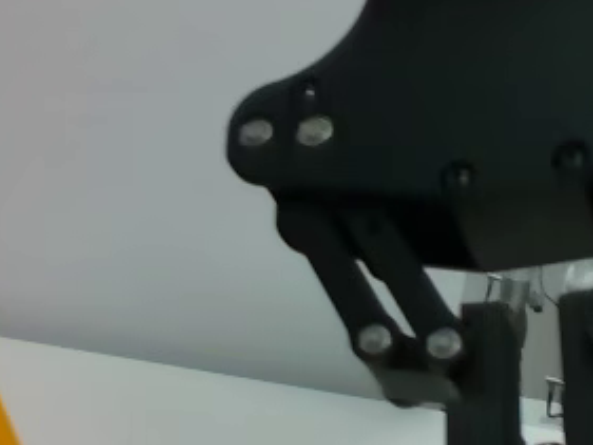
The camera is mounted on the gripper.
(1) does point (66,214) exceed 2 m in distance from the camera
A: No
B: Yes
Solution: A
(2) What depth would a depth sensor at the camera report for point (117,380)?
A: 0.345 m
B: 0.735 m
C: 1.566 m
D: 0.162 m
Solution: B
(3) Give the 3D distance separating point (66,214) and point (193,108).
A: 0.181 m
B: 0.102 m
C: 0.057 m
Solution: B
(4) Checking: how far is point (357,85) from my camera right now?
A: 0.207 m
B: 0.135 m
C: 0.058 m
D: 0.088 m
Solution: A
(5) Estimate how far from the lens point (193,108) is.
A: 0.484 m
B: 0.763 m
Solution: B
